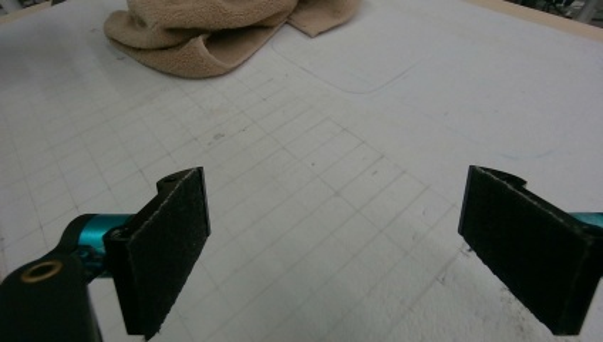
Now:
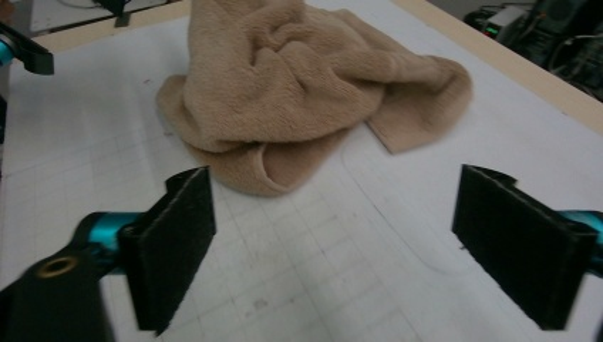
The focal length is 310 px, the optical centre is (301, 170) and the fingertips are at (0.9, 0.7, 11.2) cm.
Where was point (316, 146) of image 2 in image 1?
[249, 39]
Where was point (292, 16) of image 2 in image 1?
out of view
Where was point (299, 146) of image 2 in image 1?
[234, 39]
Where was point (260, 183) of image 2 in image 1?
[205, 62]
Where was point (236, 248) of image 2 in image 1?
[193, 111]
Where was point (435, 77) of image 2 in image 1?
out of view
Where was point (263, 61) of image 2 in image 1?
out of view
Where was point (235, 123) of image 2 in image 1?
[174, 9]
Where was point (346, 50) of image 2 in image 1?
out of view
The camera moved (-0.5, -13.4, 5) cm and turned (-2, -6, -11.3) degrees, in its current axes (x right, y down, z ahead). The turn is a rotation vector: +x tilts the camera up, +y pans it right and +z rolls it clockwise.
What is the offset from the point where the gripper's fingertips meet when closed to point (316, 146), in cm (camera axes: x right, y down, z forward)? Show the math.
In image 1: (249, 39)
Lens distortion: small
Without the rotation = (249, 39) rotated by (2, 6, 11.3) degrees = (309, 23)
Shift in y = 23 − 146 = -123 px
Pixels from centre = 23 − 170 = -147 px
Depth = (focal length × move down − pixels from centre × move ahead) ÷ shift = (310 × (-13.4) − (-147) × 5) ÷ (-123) = (-4154 − (-735)) ÷ (-123) = -3419 ÷ (-123) = 27.8 cm
Right of the camera = (x − centre x) × depth ÷ focal length = (316 − 301) × 27.8 ÷ 310 = 1.3 cm
Down from the camera = (y − centre y) × depth ÷ focal length = (146 − 170) × 27.8 ÷ 310 = -2.2 cm
From the fingertips = (right, down, depth) − fingertips = (1.3, -2.2, 27.8) − (0.9, 0.7, 11.2) = (0.4, -2.9, 16.6) cm
Would the fingertips close on that exact spot? no
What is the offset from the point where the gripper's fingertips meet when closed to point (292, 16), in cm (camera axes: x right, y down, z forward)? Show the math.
In image 1: out of view, so can't triangulate
Estimated depth ≈ 28.6 cm
Right of the camera = (x − centre x) × depth ÷ focal length = (292 − 301) × 28.6 ÷ 310 = -0.8 cm
Down from the camera = (y − centre y) × depth ÷ focal length = (16 − 170) × 28.6 ÷ 310 = -14.2 cm
From the fingertips = (right, down, depth) − fingertips = (-0.8, -14.2, 28.6) − (0.9, 0.7, 11.2) = (-1.7, -14.9, 17.4) cm
Would the fingertips close on that exact spot? no
